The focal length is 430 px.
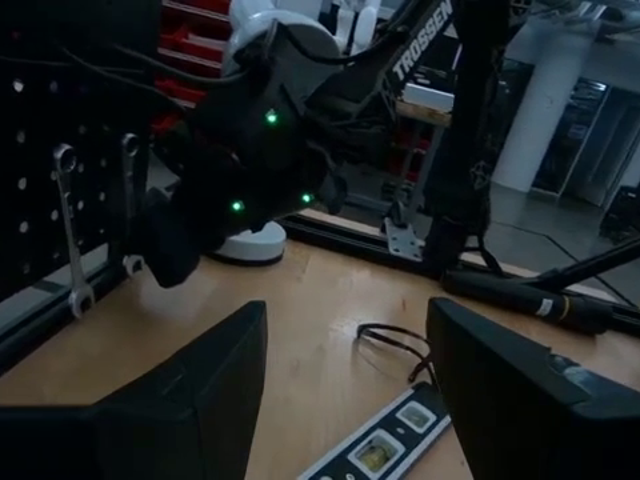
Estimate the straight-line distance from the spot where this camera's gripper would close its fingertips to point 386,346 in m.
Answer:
0.355

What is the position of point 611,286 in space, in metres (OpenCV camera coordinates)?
(2.345, 0.372, 3.515)

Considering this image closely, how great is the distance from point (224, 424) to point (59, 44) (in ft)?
1.046

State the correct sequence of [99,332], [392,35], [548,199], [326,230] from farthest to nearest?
[548,199] > [326,230] > [392,35] > [99,332]

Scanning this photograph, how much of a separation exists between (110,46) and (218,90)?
4.14 inches

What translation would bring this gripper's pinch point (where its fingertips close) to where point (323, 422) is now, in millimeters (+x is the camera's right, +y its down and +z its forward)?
(-4, 117, 213)

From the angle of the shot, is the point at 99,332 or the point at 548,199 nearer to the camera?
the point at 99,332

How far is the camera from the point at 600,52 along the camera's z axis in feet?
17.185

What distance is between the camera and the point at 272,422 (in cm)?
30.9

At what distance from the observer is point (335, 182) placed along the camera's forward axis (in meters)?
0.380

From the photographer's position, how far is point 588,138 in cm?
545.6

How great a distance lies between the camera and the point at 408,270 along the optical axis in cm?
65.4

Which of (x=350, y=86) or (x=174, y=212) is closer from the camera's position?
(x=174, y=212)

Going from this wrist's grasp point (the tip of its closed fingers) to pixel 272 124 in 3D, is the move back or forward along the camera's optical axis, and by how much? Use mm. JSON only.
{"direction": "forward", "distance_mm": 202}

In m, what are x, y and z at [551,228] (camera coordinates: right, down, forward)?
(2.507, -0.122, 4.736)

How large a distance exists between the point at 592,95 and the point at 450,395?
646.5cm

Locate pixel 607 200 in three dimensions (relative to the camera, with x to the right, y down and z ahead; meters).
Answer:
(3.561, -0.487, 5.420)

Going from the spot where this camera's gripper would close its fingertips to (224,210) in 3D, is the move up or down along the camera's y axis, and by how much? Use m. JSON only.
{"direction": "up", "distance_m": 0.046}

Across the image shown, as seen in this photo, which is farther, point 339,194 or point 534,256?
point 534,256

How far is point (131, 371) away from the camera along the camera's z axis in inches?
12.53

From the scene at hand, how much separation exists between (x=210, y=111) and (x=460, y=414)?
0.928 ft

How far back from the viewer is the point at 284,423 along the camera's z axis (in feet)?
1.021

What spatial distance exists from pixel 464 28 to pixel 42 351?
0.523m

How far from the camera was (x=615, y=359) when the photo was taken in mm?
560

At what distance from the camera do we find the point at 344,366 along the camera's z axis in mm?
397

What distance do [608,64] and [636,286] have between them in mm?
3093

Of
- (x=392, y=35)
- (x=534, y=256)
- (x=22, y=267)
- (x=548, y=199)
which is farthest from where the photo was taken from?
(x=548, y=199)
